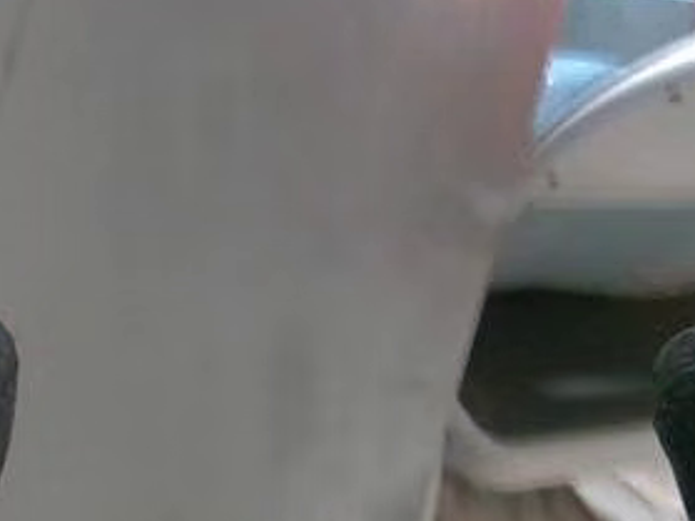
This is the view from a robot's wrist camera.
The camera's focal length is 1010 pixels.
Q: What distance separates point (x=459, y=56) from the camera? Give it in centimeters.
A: 43.1
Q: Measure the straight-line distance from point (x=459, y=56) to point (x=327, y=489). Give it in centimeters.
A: 22.5
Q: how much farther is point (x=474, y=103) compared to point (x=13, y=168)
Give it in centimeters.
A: 19.4
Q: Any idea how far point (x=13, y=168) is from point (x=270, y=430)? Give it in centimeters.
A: 20.6
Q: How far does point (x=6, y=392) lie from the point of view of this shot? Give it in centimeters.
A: 9.3
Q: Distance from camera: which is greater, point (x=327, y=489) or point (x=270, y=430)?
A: point (x=327, y=489)
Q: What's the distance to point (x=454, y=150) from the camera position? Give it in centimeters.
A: 46.4
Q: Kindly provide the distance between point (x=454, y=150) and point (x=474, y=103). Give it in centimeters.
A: 2.3
